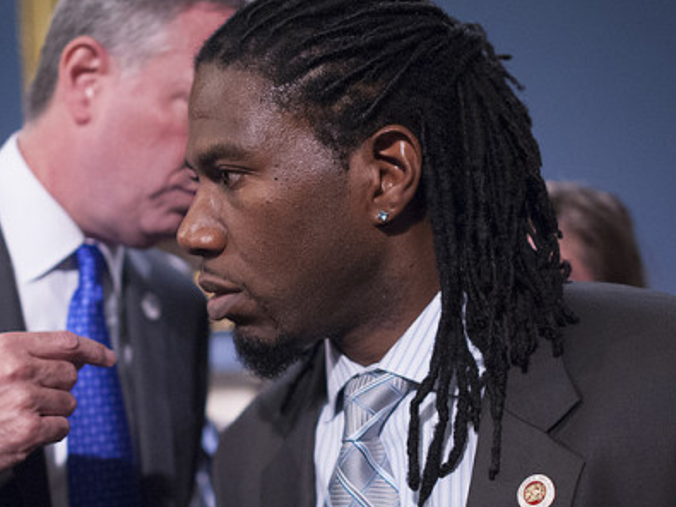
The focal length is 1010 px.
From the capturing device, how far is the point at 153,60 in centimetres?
179

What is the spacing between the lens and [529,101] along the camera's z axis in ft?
11.3

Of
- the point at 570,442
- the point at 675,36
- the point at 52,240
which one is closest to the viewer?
the point at 570,442

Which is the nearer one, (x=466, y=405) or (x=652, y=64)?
(x=466, y=405)

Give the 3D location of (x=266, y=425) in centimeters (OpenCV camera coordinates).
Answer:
(-11, 27, 155)

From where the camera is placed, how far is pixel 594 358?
1241 mm

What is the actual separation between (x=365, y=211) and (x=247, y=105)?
20 cm

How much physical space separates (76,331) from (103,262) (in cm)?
19

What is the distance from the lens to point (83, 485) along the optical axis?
160 cm

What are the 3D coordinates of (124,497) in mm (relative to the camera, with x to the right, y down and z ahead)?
(-357, 407, 1650)

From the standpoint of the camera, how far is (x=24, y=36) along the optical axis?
475 centimetres

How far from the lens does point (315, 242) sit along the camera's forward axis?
4.12ft

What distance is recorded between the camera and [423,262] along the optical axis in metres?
1.33

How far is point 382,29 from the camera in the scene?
130 centimetres

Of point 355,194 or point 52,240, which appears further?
point 52,240

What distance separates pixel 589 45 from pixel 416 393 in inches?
90.5

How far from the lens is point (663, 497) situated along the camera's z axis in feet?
3.71

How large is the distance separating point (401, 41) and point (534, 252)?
32cm

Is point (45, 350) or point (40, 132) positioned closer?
point (45, 350)

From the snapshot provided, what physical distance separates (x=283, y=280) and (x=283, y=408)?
353mm

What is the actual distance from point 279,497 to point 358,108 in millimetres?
563

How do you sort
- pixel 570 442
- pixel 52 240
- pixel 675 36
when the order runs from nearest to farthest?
pixel 570 442
pixel 52 240
pixel 675 36

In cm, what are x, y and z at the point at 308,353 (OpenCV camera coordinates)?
(-5, 15, 156)
